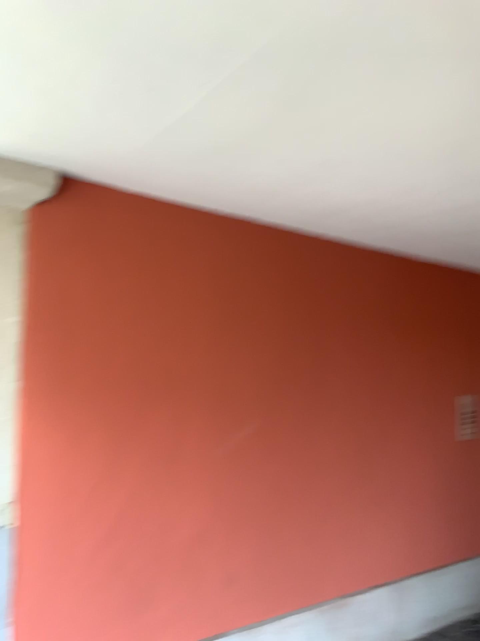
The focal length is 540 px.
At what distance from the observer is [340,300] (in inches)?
109

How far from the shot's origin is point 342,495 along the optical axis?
8.84 ft

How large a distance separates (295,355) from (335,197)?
80 centimetres

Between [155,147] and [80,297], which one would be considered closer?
[155,147]

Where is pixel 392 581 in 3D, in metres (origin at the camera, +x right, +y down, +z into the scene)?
(0.80, 1.38, 2.83)

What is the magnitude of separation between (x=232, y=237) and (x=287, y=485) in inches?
46.3

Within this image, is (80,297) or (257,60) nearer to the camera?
(257,60)

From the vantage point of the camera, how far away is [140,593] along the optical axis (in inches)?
81.1

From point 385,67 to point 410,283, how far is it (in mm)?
1965

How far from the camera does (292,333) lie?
2574 mm

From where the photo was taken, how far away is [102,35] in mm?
1147

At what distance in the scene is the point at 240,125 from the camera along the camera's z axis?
1550 millimetres

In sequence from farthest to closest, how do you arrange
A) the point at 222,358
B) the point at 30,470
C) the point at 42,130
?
the point at 222,358 > the point at 30,470 > the point at 42,130

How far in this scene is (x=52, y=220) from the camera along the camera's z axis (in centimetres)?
196

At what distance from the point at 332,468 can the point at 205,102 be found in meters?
1.90

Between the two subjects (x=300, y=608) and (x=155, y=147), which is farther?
(x=300, y=608)

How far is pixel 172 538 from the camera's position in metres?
2.16

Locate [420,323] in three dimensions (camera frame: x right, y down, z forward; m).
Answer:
(1.04, 0.03, 3.11)

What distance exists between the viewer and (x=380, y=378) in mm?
2904

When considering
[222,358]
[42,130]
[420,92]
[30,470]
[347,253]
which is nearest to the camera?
[420,92]

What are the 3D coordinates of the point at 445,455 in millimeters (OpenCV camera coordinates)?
(1208, 810, 3172)

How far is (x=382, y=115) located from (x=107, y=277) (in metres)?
1.16

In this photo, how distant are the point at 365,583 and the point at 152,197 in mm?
2156
